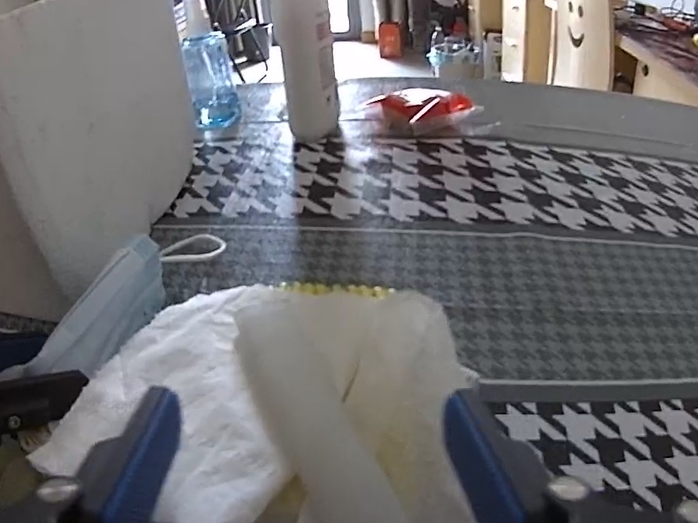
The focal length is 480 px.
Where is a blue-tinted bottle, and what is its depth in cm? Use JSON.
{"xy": [209, 69], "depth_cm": 39.0}
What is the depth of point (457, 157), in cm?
33.2
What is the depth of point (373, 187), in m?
0.309
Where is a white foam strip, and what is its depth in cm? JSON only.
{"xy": [326, 458], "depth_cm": 12.4}
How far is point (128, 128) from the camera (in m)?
0.252
